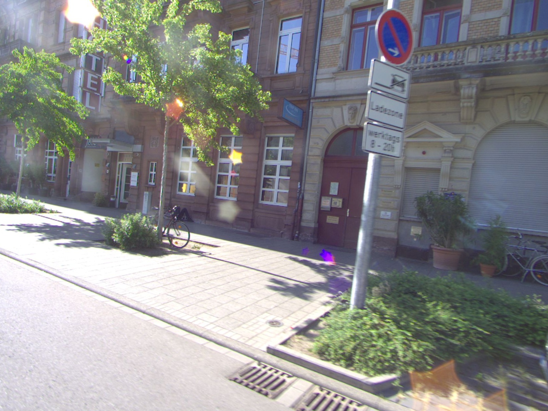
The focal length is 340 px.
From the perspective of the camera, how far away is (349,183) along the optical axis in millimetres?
11532

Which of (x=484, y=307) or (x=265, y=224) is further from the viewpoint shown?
(x=265, y=224)

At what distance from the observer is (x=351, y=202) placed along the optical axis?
11447 millimetres

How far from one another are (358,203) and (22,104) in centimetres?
1235

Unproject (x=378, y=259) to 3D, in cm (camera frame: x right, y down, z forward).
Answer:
(298, 149, 968)

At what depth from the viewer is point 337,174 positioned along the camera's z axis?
1172cm

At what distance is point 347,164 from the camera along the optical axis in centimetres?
1157

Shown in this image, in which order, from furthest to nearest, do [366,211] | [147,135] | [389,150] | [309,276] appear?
1. [147,135]
2. [366,211]
3. [309,276]
4. [389,150]

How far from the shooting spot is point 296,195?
12146mm

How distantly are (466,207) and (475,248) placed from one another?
1.16 meters

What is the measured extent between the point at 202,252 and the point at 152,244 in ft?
4.10

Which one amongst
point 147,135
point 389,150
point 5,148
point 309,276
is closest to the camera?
point 389,150

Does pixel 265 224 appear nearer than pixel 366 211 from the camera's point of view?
No

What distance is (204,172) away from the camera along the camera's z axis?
14.4 meters

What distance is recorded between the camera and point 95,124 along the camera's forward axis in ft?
61.3

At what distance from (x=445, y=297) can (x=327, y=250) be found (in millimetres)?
5690

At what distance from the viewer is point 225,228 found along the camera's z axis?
13553mm

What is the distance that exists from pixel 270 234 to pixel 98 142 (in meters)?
10.2

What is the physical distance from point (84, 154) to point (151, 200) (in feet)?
22.4

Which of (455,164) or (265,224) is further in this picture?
(265,224)

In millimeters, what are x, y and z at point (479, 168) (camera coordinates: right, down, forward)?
(5734, -989, 9578)

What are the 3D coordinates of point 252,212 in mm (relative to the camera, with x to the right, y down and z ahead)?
(-831, 257, 13159)

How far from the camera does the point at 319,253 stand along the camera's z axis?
9.74m
